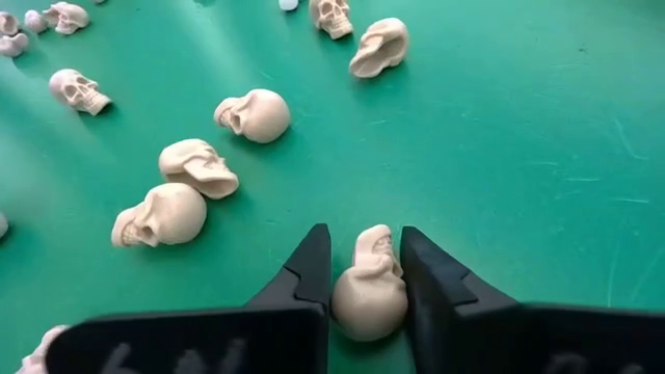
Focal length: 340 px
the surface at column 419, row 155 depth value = 118 mm.
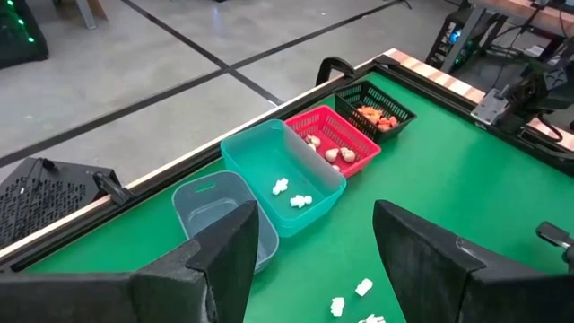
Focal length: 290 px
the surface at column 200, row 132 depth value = 1775 mm.
